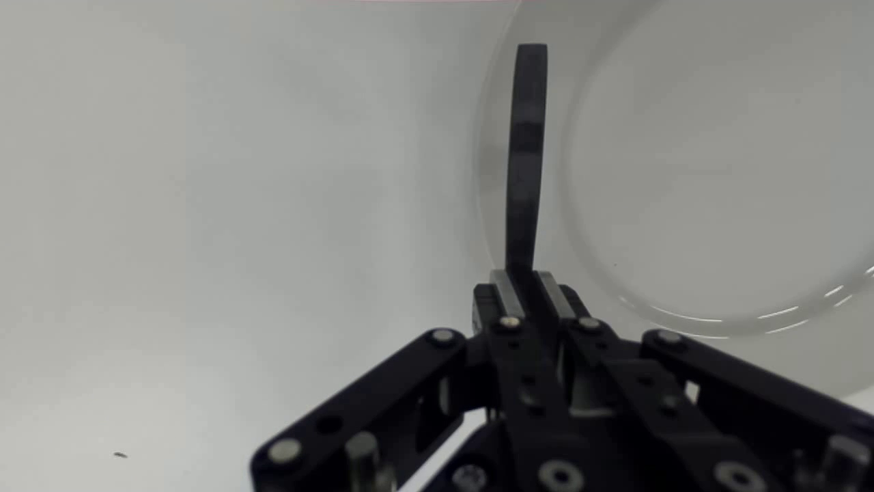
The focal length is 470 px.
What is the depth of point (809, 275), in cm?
22.3
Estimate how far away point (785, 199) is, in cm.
21.6
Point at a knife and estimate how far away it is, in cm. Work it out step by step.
Position in the image: (526, 156)
Opposite edges: (518, 278), (532, 44)
Size in the image = sqrt((532 - 518)^2 + (278 - 44)^2) = 234 px
Real size: about 7.9 cm
Distance from the camera = focal length * real size / size in the image = 470 * 7.9 / 234 = 15.9 cm
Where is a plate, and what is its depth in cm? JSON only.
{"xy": [717, 156], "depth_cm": 21.3}
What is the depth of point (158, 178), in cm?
23.4
